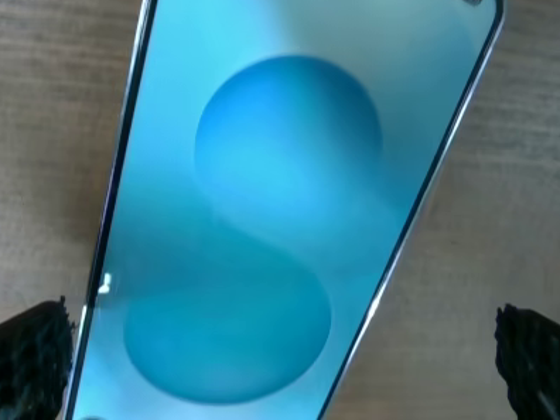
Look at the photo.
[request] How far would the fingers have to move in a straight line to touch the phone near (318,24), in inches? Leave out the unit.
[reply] 2.5
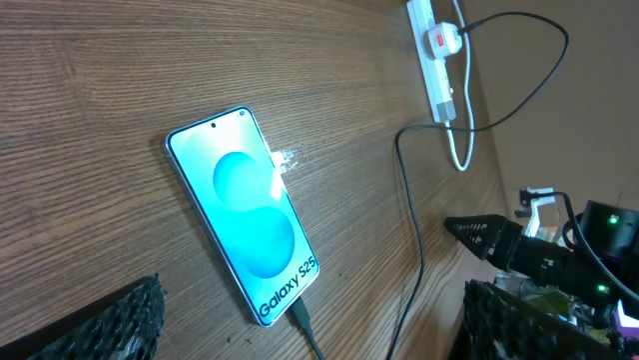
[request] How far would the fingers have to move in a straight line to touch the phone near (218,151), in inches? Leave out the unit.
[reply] 5.7
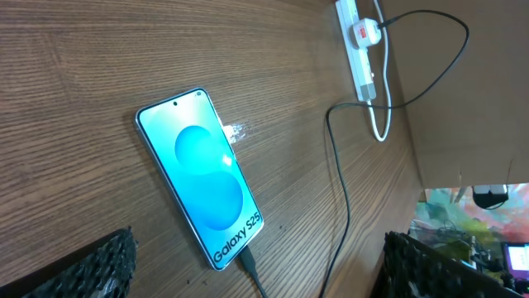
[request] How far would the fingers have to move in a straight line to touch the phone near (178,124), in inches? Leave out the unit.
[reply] 5.7
